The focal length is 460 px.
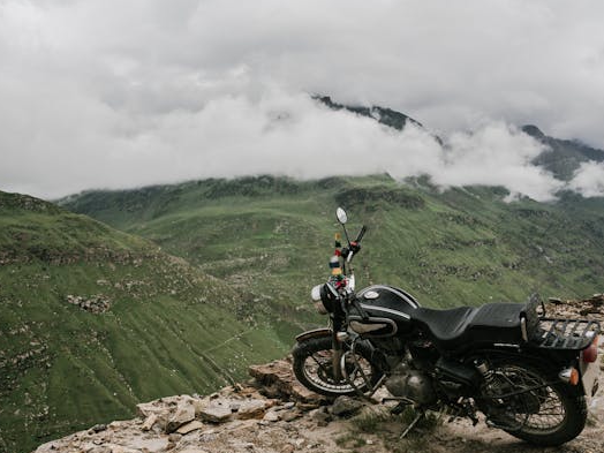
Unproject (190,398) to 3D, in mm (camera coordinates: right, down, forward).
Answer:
(-3054, 4727, 12293)

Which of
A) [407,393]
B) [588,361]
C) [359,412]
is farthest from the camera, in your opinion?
[359,412]

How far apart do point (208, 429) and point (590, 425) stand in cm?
692

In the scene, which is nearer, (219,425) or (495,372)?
(495,372)

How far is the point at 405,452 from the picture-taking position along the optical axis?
7140mm

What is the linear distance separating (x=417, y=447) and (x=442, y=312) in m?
2.17

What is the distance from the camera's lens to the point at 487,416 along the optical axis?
6.91 meters

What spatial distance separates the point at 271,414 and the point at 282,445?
1.46 m

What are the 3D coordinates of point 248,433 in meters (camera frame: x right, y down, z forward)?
(-1.04, 4.01, 8.67)

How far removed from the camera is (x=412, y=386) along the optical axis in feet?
23.7

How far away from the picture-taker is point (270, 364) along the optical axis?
1267 centimetres

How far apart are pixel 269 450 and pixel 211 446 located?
3.57 ft

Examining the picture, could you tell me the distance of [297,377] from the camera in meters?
9.59

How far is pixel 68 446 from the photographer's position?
10.2 metres

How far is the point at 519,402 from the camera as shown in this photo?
6672 mm

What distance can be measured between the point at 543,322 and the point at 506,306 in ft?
2.77

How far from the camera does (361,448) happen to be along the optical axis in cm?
749

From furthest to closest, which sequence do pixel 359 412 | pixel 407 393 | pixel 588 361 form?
pixel 359 412
pixel 407 393
pixel 588 361

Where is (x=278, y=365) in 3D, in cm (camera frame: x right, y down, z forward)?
(-65, 380, 1228)

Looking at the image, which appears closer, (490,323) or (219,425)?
(490,323)

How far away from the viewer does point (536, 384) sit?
6539mm

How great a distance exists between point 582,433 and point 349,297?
4.04 meters

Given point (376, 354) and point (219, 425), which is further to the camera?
point (219, 425)
